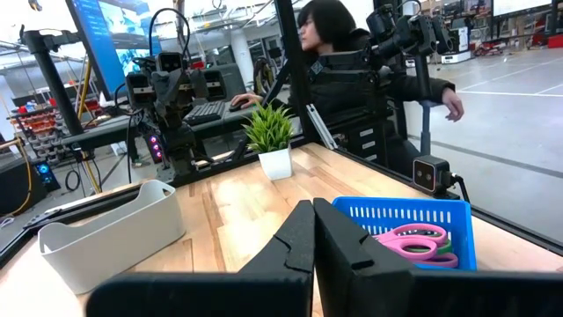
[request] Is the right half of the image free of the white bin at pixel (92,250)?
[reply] yes
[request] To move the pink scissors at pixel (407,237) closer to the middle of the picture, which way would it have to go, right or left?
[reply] left
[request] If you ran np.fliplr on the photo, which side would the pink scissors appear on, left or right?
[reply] left
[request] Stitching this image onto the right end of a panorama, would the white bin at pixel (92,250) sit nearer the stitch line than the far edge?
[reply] yes
